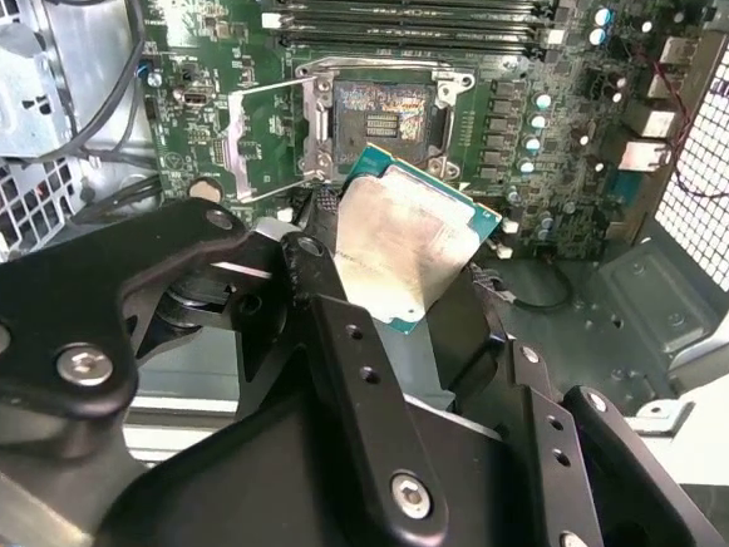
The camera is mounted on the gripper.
How far away does point (562, 166) sit from the point where this was shot?
Answer:
316 millimetres
Along the viewing direction, how far away is point (0, 251)?
Answer:
267 millimetres
Would you say point (146, 235) or point (375, 47) is farther from the camera?
Answer:
point (375, 47)
Could you check which is nearer to the camera, point (517, 359) or point (471, 152)?
Answer:
point (517, 359)
